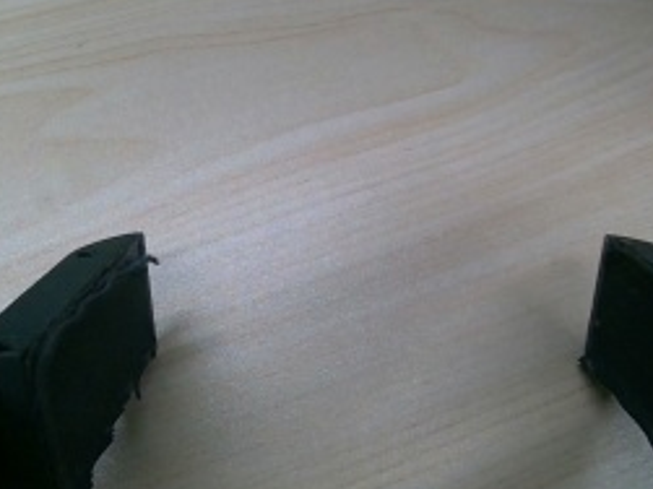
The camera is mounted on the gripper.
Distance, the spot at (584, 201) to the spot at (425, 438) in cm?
Approximately 6.1 centimetres.
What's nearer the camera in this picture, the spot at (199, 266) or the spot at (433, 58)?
The spot at (199, 266) is in front.
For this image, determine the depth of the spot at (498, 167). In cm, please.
12.2 centimetres.
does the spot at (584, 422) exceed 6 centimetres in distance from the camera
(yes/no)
Yes
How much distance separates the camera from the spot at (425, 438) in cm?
The camera is 9.6 centimetres from the spot at (425, 438).
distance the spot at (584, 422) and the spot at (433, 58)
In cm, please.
It comes to 8.8 centimetres.
